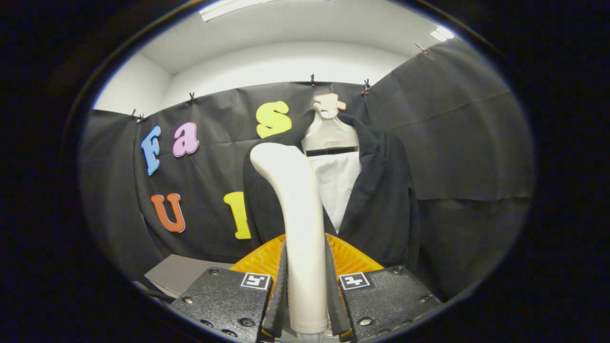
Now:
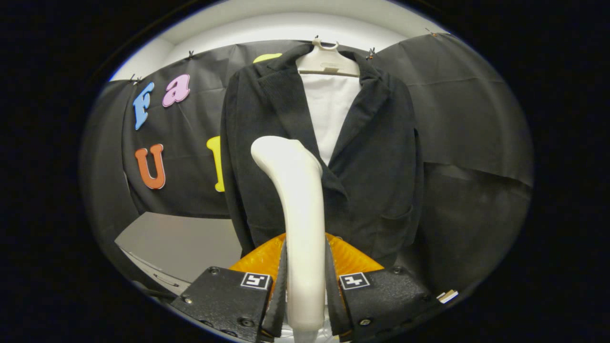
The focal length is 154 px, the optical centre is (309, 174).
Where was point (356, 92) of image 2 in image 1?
[357, 172]
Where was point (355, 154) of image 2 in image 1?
[357, 225]
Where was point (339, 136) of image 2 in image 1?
[344, 214]
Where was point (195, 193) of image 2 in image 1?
[216, 239]
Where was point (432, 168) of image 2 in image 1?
[432, 203]
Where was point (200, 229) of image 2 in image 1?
hidden
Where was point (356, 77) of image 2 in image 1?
[356, 151]
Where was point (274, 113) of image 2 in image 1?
hidden
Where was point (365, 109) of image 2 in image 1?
[365, 190]
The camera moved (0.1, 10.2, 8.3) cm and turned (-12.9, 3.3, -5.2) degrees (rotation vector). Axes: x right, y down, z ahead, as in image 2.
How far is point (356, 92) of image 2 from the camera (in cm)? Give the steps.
Same point in image 1: (357, 172)
Lens distortion: too large to triangulate
Depth by eye ≈ 23.9 cm
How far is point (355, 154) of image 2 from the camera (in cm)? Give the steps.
Same point in image 1: (357, 225)
Lens distortion: too large to triangulate
Depth by eye ≈ 25.0 cm
